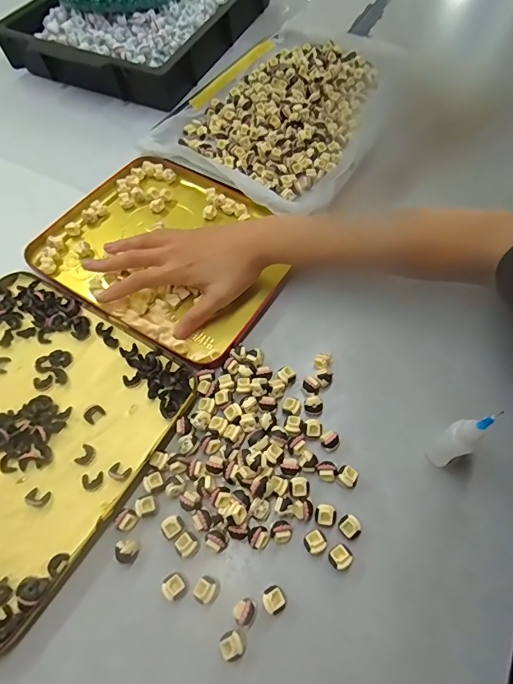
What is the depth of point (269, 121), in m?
0.529
